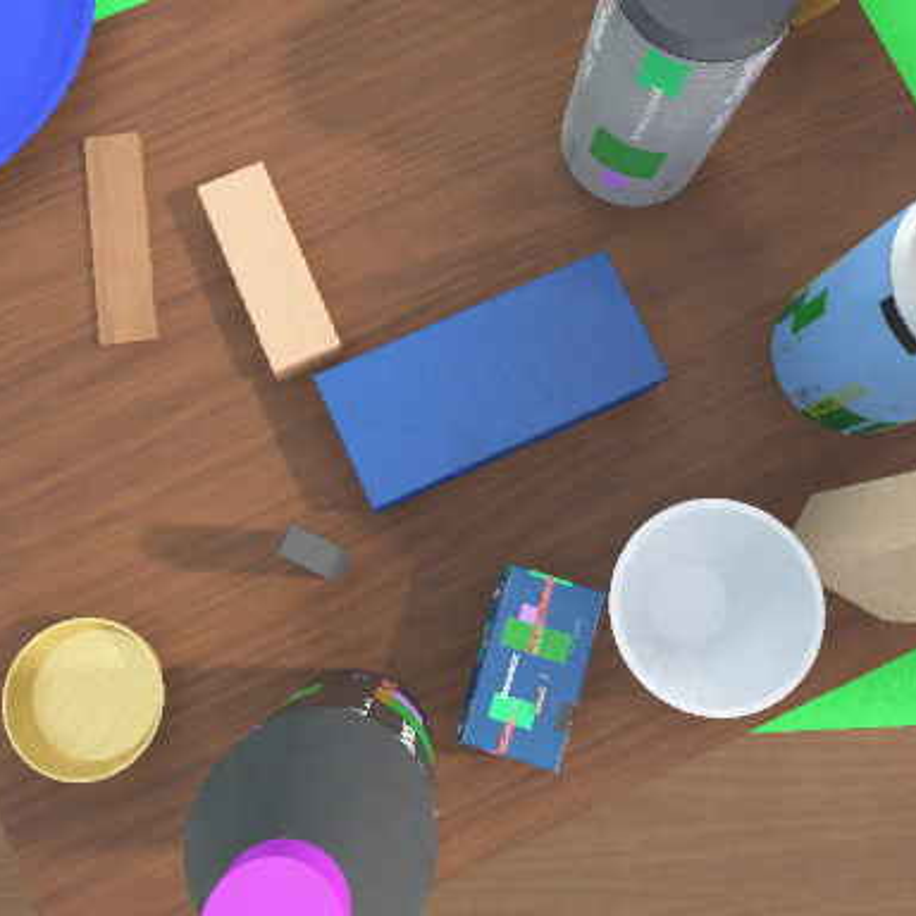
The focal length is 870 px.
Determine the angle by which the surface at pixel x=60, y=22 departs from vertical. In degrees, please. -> 68
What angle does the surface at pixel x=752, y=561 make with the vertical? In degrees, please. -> 31
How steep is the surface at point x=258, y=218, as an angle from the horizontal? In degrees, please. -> 0
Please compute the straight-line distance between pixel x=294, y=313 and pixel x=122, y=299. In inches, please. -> 3
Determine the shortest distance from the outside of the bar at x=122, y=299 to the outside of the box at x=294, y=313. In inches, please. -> 1
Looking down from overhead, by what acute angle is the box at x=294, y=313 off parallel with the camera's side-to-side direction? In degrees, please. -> 66
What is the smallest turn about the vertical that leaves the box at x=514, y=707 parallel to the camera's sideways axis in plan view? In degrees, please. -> 73
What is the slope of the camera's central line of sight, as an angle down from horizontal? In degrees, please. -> 82
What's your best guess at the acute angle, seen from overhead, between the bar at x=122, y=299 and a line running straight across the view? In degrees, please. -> 82
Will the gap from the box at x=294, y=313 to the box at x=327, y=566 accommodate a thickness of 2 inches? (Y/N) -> Y.
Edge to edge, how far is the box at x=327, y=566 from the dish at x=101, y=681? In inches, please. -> 3
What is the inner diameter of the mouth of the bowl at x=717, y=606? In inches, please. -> 3
